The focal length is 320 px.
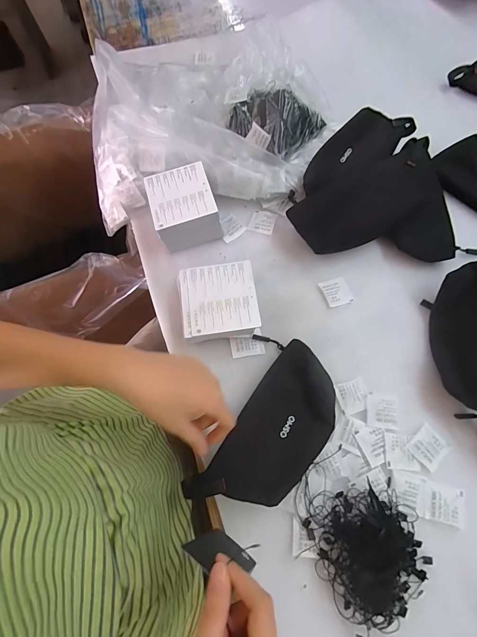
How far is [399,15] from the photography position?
68.4 centimetres

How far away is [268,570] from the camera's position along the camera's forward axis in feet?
1.16

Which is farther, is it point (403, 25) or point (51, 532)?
point (403, 25)

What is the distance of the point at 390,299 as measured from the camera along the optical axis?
452mm

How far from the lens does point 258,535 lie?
0.36 m

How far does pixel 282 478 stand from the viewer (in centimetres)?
34.9

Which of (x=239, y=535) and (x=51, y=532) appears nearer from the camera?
(x=51, y=532)

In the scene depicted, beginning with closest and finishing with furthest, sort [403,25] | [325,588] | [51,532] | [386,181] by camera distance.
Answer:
[51,532]
[325,588]
[386,181]
[403,25]

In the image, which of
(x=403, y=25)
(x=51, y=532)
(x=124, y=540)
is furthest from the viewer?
(x=403, y=25)

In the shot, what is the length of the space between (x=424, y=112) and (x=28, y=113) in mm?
974

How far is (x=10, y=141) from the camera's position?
0.89 meters

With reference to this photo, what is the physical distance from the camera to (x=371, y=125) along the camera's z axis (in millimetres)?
488

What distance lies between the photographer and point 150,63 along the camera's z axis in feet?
2.02

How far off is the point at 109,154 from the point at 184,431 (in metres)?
0.43

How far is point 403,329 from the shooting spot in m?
0.44

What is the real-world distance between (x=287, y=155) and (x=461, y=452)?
0.47 m

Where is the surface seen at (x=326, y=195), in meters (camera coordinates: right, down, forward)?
(0.120, -0.168, 0.441)

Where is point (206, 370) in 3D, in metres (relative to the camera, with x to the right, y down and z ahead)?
(-0.032, 0.052, 0.325)

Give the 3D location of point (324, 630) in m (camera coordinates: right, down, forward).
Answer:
(0.086, 0.313, 0.324)

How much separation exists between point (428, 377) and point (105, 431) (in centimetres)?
39.7

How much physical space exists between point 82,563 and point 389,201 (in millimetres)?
525

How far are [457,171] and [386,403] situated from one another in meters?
0.39

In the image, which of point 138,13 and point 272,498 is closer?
point 272,498
